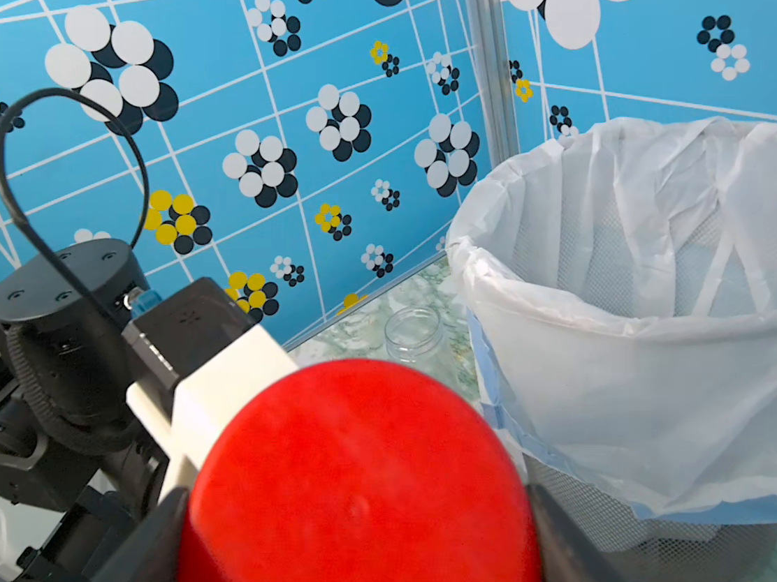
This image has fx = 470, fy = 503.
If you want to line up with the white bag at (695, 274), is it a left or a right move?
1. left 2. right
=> 2.
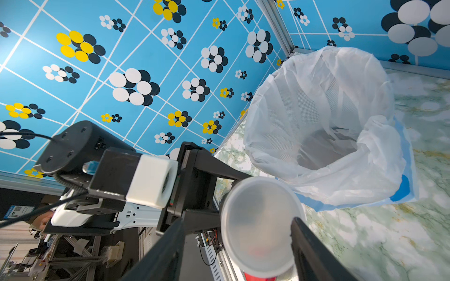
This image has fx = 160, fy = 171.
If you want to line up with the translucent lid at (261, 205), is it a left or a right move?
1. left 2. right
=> 2.
